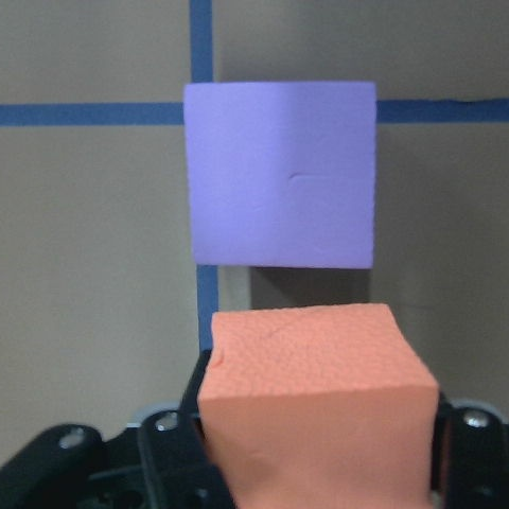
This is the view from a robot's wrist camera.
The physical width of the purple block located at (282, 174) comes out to 6.0 cm.
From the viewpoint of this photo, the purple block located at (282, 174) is 16.0 cm away.
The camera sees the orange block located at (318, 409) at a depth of 11.5 cm.
